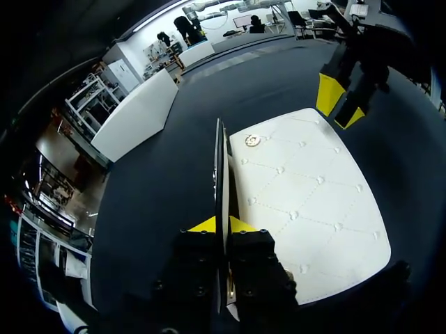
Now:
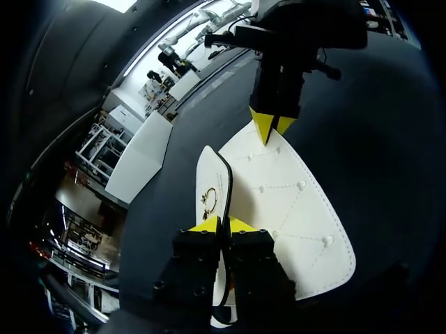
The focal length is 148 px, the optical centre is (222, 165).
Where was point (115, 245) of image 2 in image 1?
[84, 202]
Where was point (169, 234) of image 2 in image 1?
[170, 207]
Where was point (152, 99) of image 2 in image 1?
[155, 60]
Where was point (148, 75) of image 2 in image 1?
[158, 36]
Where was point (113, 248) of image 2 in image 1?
[82, 205]
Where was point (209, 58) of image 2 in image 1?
[224, 35]
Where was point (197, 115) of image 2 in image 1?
[212, 85]
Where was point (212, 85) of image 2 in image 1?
[231, 61]
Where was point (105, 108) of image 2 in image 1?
[105, 59]
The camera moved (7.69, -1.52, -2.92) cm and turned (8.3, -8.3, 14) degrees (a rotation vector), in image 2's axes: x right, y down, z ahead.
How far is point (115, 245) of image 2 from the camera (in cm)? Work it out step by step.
In image 1: (84, 202)
Lens distortion: too large to triangulate
Depth ≈ 269.6 cm
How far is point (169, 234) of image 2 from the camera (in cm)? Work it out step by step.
In image 1: (170, 207)
Lens distortion: too large to triangulate
Depth ≈ 27.0 cm
